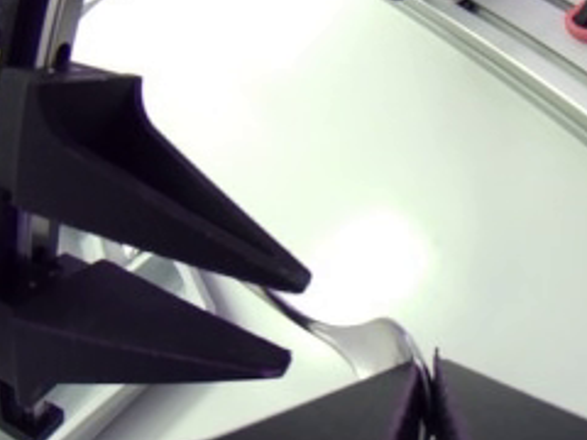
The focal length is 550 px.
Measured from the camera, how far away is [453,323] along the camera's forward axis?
314mm

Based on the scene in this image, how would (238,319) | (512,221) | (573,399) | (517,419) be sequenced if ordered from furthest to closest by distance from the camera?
(238,319)
(512,221)
(573,399)
(517,419)

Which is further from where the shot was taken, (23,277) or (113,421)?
(113,421)

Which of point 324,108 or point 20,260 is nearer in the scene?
point 20,260

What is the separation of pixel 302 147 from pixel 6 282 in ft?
1.023

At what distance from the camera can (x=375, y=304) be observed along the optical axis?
34.8cm

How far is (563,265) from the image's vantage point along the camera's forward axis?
0.956ft

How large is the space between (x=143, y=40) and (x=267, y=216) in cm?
38.8

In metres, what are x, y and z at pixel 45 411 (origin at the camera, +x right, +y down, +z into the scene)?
(-0.094, 0.068, 0.181)

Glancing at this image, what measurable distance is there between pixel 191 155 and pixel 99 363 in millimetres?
388

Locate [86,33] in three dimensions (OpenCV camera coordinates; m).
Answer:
(-0.342, -0.291, 0.812)

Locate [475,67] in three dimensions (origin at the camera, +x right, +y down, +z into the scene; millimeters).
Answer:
(132, -115, 386)

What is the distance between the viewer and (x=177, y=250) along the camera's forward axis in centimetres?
12.7

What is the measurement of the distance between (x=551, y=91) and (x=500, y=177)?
65 millimetres

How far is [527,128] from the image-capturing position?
342mm

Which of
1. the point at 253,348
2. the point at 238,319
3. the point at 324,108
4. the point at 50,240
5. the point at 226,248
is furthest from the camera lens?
the point at 324,108

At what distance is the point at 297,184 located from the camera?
1.400ft

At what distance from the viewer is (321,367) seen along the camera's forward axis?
35.0 centimetres

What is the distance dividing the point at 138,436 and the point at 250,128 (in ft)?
0.904

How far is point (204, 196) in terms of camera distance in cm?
13.6

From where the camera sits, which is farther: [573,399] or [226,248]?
[573,399]

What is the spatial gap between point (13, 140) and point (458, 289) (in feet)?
0.877

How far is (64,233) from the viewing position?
516 mm
